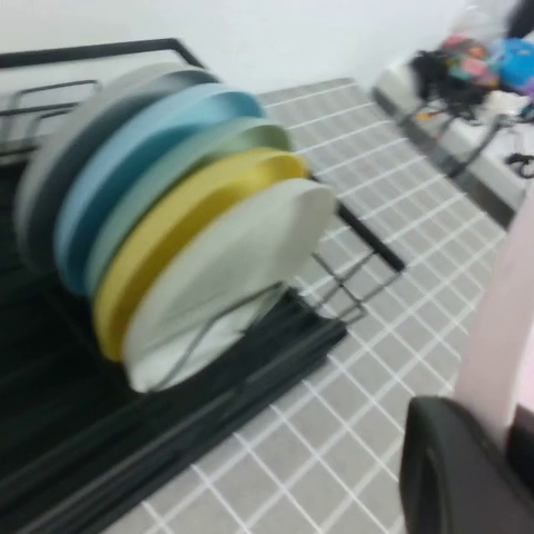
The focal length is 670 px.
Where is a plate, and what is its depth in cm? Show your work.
Location: (218, 186)
Opposite edges: (95, 325), (271, 149)
Apparent span = √((271 − 95)² + (325 − 149)²) = 249 px
Physical span ≈ 15.2 cm
Distance from the camera = focal length × physical span ÷ apparent span = 670 × 15.2 ÷ 249 = 40.9 cm
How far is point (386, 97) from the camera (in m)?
1.114
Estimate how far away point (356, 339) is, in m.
0.628
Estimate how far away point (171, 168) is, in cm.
39.0
